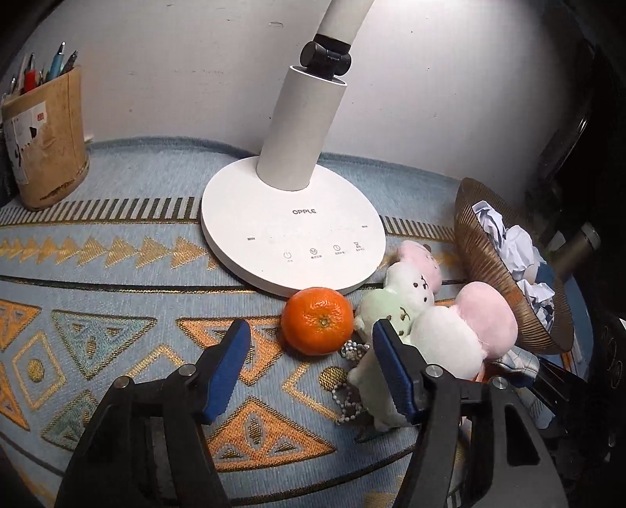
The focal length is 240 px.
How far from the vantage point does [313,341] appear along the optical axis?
0.12 metres

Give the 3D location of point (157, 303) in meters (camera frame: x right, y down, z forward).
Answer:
(-0.094, 0.026, 0.124)

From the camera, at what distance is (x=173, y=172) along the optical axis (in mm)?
193

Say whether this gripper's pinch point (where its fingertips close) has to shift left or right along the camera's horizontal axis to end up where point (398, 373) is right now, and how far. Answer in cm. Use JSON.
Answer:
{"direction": "right", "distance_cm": 3.2}

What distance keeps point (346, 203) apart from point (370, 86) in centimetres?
13.9

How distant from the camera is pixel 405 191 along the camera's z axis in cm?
30.9

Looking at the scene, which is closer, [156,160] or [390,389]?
[390,389]

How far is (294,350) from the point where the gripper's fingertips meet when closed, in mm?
23

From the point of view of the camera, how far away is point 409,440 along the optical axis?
0.386 feet

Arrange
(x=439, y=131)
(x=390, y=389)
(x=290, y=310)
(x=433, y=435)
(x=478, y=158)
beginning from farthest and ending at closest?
(x=478, y=158) → (x=439, y=131) → (x=290, y=310) → (x=390, y=389) → (x=433, y=435)

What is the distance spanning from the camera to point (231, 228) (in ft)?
0.51

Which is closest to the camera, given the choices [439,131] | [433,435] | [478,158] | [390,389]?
[433,435]

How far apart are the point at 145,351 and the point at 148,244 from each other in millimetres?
78

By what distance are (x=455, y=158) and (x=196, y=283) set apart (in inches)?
14.84

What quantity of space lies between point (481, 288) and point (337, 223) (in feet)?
0.40

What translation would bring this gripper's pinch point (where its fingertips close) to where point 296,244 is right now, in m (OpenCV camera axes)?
(-0.009, -0.046, 0.036)

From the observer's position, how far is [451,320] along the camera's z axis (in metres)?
0.12

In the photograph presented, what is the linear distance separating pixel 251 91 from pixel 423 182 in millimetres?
268

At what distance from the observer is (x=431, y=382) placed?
6.6cm

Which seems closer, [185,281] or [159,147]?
[185,281]

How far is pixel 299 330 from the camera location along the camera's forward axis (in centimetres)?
12.0

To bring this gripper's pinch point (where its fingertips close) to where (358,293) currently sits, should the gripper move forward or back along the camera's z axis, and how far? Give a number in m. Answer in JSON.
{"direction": "forward", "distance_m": 0.049}

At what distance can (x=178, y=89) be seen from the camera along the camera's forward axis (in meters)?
0.16

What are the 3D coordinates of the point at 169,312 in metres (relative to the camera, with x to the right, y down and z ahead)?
(-0.085, 0.031, 0.125)

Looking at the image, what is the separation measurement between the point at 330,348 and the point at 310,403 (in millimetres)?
37

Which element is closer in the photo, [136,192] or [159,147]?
[136,192]

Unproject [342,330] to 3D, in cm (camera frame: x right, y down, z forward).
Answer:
(1.7, 3.7, 12.4)
